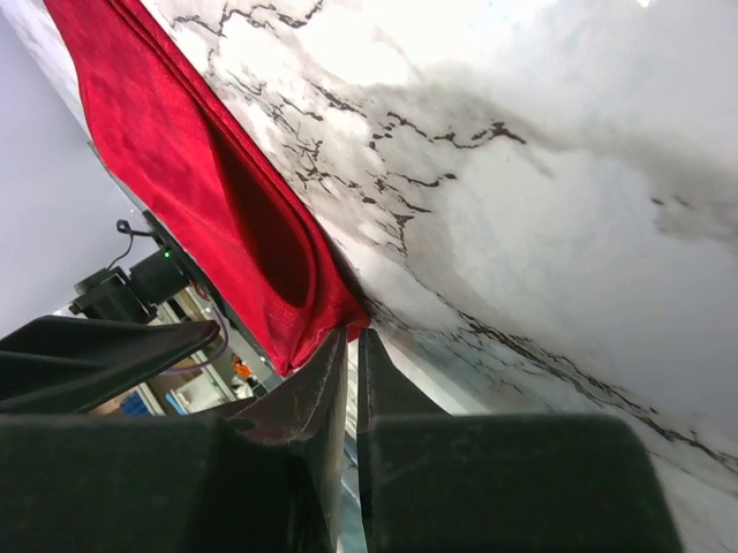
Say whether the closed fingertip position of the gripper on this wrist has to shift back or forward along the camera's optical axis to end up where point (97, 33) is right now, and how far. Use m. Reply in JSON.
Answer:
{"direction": "forward", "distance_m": 0.043}

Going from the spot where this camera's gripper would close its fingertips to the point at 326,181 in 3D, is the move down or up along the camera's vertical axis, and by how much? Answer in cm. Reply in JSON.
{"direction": "up", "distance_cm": 4.5}

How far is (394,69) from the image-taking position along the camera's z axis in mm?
72

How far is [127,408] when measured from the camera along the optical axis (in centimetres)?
238.4

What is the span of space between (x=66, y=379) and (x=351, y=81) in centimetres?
14.7

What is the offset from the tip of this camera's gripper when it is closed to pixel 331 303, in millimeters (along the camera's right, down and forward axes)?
(-8, -11, 8)

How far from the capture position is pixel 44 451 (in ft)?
0.107

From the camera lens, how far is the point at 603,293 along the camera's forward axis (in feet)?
0.219

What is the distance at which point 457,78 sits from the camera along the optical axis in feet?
0.209

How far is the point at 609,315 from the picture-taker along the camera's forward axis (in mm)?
69

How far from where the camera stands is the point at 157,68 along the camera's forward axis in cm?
15.5

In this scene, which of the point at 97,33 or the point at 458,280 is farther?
the point at 97,33

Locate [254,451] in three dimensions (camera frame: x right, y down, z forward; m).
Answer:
(-0.011, 0.016, 0.043)

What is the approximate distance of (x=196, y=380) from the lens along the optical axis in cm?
240.7

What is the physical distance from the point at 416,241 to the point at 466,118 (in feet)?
0.122

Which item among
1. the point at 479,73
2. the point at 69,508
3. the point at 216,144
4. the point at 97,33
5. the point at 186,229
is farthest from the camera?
the point at 186,229

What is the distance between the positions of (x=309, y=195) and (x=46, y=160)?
75.6 cm

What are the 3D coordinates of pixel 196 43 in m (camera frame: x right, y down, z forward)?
(-0.050, -0.067, 0.128)

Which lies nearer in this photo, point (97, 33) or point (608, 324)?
point (608, 324)

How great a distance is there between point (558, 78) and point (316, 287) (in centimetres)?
11.9

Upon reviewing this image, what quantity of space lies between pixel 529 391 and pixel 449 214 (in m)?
0.046

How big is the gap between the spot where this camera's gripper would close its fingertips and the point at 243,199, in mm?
64

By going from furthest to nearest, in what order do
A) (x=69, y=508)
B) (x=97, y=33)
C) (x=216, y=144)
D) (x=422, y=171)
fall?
(x=97, y=33), (x=216, y=144), (x=422, y=171), (x=69, y=508)

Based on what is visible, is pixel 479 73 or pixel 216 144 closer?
pixel 479 73

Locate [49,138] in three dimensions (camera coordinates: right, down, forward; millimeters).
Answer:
(-488, -212, 676)

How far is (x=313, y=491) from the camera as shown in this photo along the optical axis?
74mm
